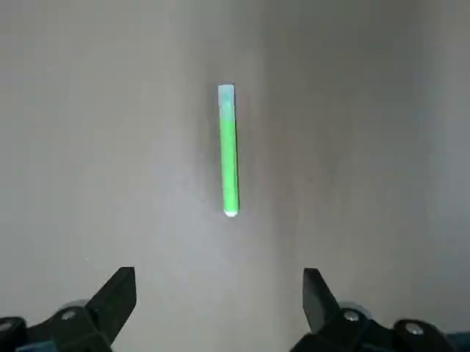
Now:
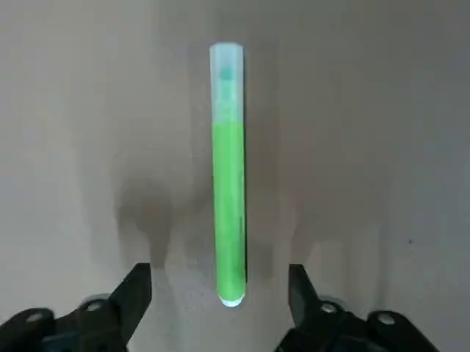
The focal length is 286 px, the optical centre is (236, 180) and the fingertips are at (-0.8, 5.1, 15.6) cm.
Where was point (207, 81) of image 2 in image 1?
[217, 106]
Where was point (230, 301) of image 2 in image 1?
[231, 212]
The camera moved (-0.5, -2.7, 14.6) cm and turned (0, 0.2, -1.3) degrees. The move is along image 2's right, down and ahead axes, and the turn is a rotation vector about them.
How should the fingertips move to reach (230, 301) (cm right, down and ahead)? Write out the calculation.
In image 1: (231, 212)
Lens distortion: small
Corrected for the turn = (231, 212) rotated by (0, -0.2, 1.3) degrees = (229, 212)
Disparity in y = 212 - 301 = -89 px
Pixels from centre = 212 - 180 = 32 px
Depth = (focal length × move down - pixels from centre × move ahead) / disparity = (286 × (-2.7) - 32 × 14.6) / (-89) = (-772.2 - 467.2) / (-89) = -1239.4 / (-89) = 13.9 cm
Right of the camera = (x - centre x) × depth / focal length = (230 - 236) × 13.9 / 286 = -0.3 cm
Down from the camera = (y - centre y) × depth / focal length = (301 - 180) × 13.9 / 286 = 5.9 cm
From the fingertips = (right, down, depth) - fingertips = (-0.3, 5.9, 13.9) - (-0.8, 5.1, 15.6) = (0.5, 0.8, -1.7) cm
Between the fingers? yes
